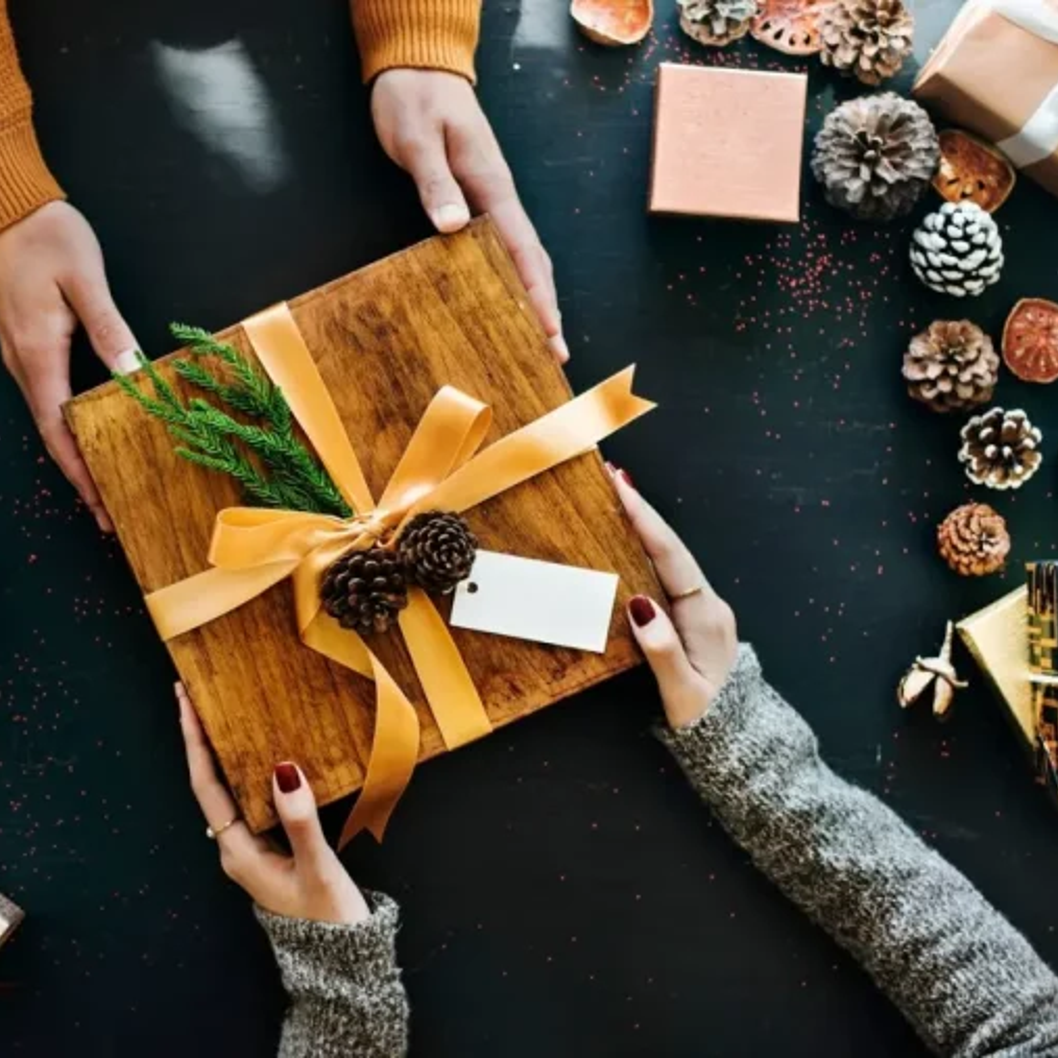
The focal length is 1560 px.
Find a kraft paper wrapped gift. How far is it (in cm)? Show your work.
Position in the image: (727, 142)
Endpoints: (660, 67), (798, 222)
Span in pixels = √((798 − 660)² + (222 − 67)²) = 208 px
Actual span ≈ 14.0 cm
Depth = focal length × actual span ÷ span in pixels = 1560 × 14.0 ÷ 208 = 105.0 cm
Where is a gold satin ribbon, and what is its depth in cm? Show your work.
Position in the image: (326, 539)
Endpoints: (339, 844), (455, 389)
Span in pixels = √((455 − 339)² + (844 − 389)²) = 470 px
Actual span ≈ 27.6 cm
Depth = focal length × actual span ÷ span in pixels = 1560 × 27.6 ÷ 470 = 91.6 cm
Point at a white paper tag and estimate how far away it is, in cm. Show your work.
Position in the image: (537, 602)
Endpoints: (455, 589), (612, 612)
Span in pixels = √((612 − 455)² + (612 − 589)²) = 159 px
Actual span ≈ 9.4 cm
Depth = focal length × actual span ÷ span in pixels = 1560 × 9.4 ÷ 159 = 92.2 cm
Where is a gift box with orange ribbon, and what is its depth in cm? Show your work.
Position in the image: (393, 458)
Endpoints: (226, 775), (518, 282)
Span in pixels = √((518 − 226)² + (775 − 282)²) = 573 px
Actual span ≈ 34.0 cm
Depth = focal length × actual span ÷ span in pixels = 1560 × 34.0 ÷ 573 = 92.6 cm
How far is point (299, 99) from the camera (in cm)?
111.5
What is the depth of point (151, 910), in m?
1.071
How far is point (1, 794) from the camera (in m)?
1.079
